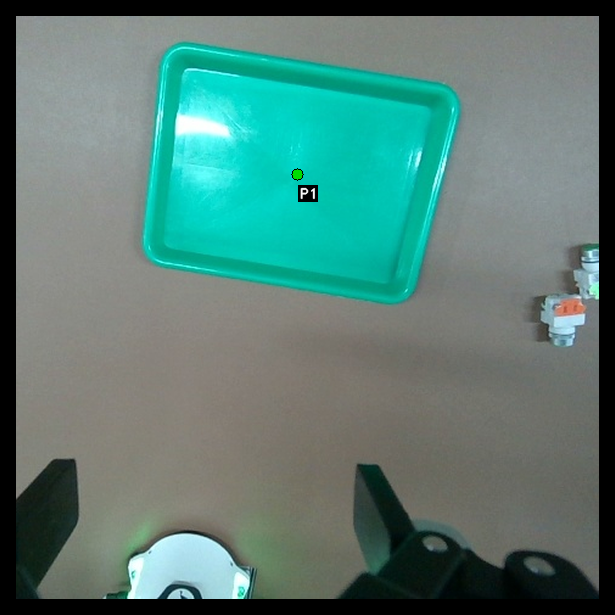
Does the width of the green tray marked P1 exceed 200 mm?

yes

